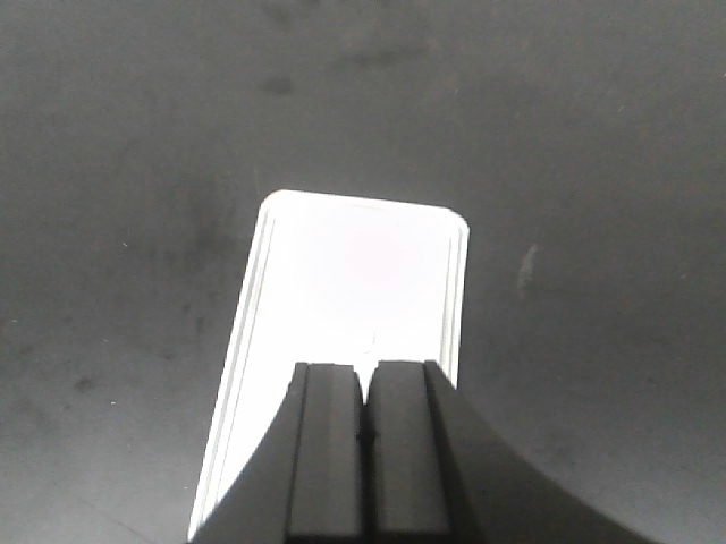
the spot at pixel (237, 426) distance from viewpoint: 35.4 cm
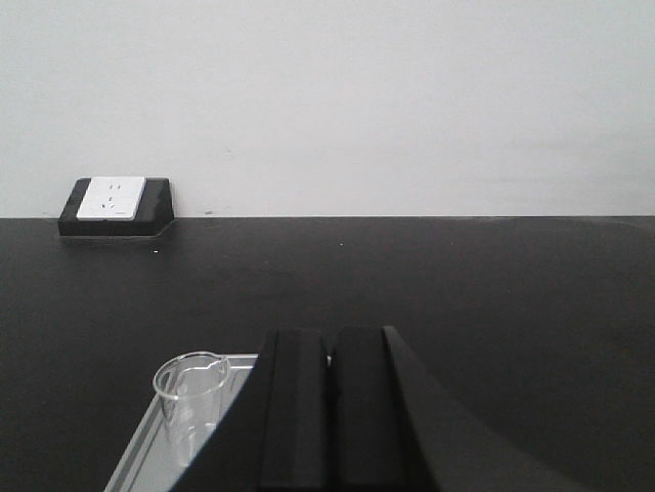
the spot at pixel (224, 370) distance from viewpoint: 36.6 cm
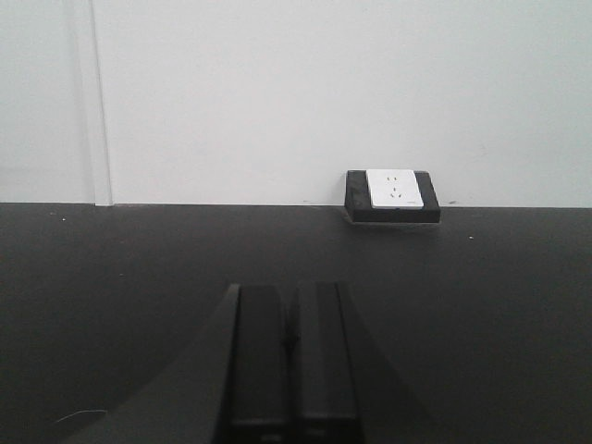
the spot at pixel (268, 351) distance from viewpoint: 9.3 cm
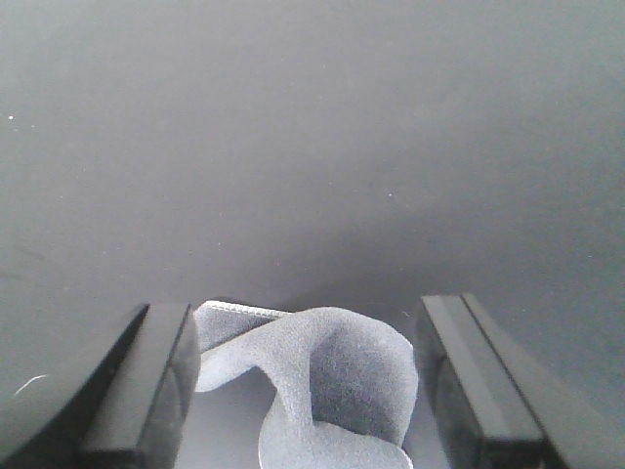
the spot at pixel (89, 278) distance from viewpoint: 37.2 cm
